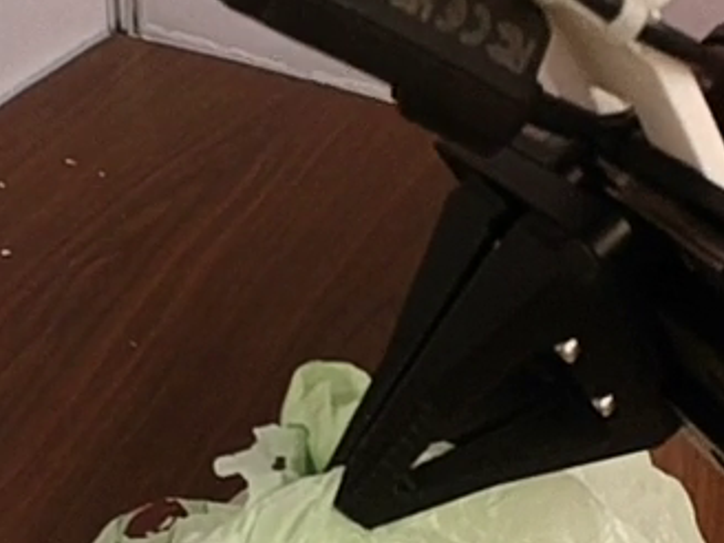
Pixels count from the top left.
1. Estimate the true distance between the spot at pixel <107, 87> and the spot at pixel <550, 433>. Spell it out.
sixty-one centimetres
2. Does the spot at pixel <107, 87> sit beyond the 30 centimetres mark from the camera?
yes
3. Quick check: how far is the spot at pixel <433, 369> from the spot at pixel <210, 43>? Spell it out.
sixty-nine centimetres
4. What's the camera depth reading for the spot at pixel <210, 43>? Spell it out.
seventy-six centimetres
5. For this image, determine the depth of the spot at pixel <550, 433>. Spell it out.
sixteen centimetres
